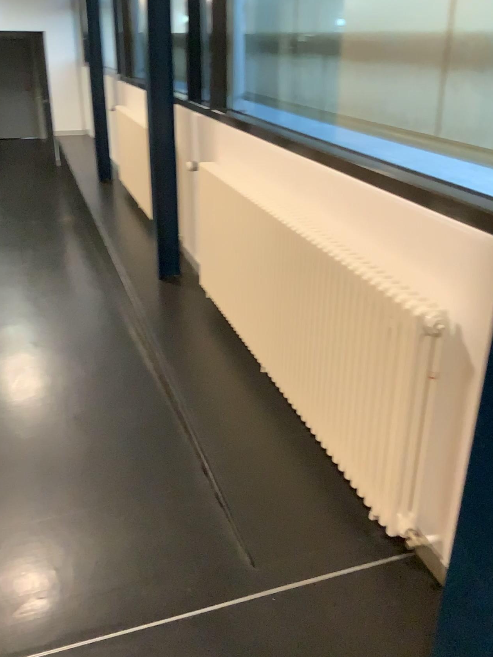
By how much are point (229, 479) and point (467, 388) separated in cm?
102

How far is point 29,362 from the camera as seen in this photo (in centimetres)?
339

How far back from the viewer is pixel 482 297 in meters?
1.55

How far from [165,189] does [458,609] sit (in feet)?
10.5

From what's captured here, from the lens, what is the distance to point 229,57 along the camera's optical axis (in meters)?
3.83

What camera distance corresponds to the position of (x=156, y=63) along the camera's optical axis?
372 centimetres

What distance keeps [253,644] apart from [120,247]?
360 cm

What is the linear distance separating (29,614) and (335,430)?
109 cm

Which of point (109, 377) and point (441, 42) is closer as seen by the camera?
point (441, 42)

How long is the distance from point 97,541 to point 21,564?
0.77 feet

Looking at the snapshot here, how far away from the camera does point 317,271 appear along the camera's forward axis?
85.7 inches

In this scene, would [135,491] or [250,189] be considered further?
[250,189]

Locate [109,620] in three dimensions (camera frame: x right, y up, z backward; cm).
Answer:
(-38, -80, -175)

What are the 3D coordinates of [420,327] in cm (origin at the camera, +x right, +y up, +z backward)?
(46, 0, -165)

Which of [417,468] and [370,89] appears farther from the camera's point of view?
[370,89]

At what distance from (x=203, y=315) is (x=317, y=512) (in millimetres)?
1679

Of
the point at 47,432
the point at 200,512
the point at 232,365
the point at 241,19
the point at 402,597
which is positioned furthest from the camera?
the point at 241,19

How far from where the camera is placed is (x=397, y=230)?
1.86 metres

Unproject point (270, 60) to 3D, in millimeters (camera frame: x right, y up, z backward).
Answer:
(126, 1401, -3195)

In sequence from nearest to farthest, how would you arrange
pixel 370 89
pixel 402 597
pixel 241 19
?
1. pixel 402 597
2. pixel 370 89
3. pixel 241 19

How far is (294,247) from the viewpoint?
2.35 meters

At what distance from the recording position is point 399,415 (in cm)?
183

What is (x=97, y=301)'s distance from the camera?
4.29m
